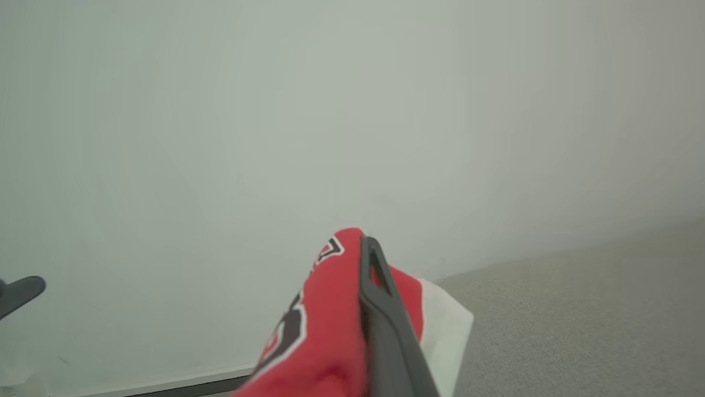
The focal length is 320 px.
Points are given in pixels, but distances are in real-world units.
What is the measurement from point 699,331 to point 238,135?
0.76 meters

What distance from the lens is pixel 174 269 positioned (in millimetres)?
754

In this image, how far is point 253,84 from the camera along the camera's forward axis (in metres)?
0.68

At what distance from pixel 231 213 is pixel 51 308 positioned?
21.29 inches

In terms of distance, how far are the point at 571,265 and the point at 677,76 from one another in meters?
0.60

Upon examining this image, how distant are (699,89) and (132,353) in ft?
4.95

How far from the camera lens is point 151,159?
0.70m

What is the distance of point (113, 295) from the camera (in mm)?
765

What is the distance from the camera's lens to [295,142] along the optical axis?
700 mm

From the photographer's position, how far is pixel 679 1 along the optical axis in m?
0.64

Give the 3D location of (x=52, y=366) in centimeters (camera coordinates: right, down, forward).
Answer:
(-80.9, 44.9, 80.3)

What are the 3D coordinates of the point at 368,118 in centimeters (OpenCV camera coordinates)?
(3.2, -16.8, 69.1)

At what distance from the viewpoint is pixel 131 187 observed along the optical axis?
2.348 feet

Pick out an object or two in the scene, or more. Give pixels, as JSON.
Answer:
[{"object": "clothing", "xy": [317, 358]}]

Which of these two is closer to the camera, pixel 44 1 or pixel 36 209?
pixel 44 1

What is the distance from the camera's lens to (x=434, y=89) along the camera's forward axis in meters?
0.68
